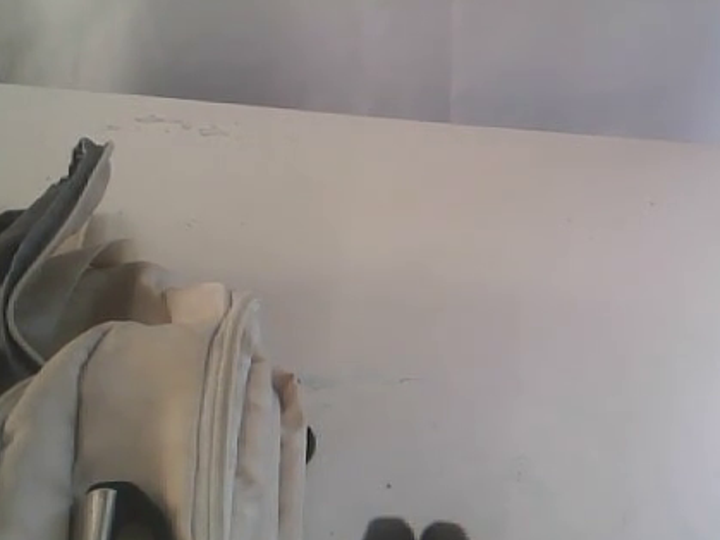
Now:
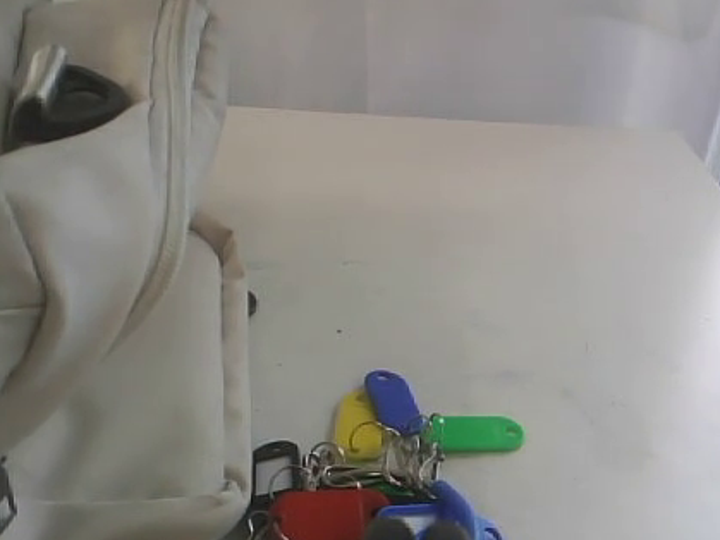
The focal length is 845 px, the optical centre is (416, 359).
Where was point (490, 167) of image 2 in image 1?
[566, 220]
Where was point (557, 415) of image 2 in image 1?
out of view
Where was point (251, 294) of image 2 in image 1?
[310, 433]
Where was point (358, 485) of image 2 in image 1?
out of view
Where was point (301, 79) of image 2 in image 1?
[379, 65]
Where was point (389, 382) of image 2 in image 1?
out of view
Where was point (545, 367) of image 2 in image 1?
out of view
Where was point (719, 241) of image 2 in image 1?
out of view
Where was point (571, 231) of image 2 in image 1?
[637, 333]
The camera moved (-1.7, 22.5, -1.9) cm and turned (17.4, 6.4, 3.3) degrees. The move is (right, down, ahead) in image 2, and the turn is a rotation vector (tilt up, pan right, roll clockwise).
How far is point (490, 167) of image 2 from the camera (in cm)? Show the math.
Match in image 1: (566, 220)
Lens distortion: small
Corrected for the turn = (566, 220) rotated by (-17.4, -6.4, -3.3) degrees = (468, 473)
Parallax in y = 473 - 167 = 306 px
Pixels from centre = 473 - 359 = 114 px
Depth = (focal length * move down - pixels from centre * move ahead) / parallax = (845 * 22.5 - 114 * (-1.9)) / 306 = (19012.5 - (-216.6)) / 306 = 19229.1 / 306 = 62.8 cm
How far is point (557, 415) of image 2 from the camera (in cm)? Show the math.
Match in image 1: out of view, so can't triangulate
Depth ~ 39.9 cm
